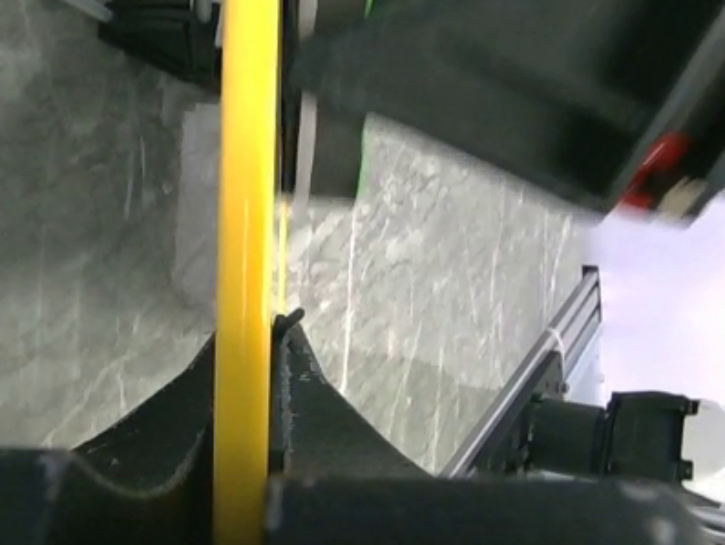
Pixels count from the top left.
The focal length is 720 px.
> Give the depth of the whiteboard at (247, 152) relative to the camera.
About 0.078 m from the camera.
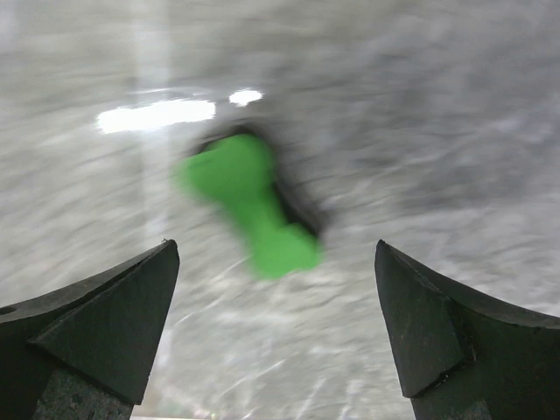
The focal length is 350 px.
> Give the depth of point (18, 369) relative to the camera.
About 0.062 m from the camera.
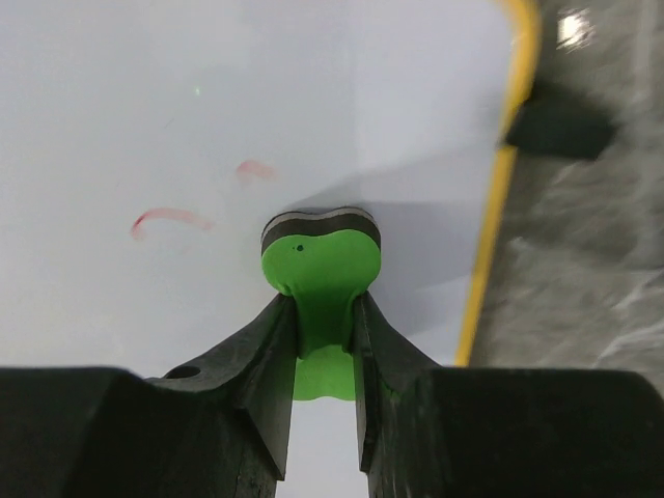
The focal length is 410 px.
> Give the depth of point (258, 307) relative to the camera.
About 0.161 m from the camera.
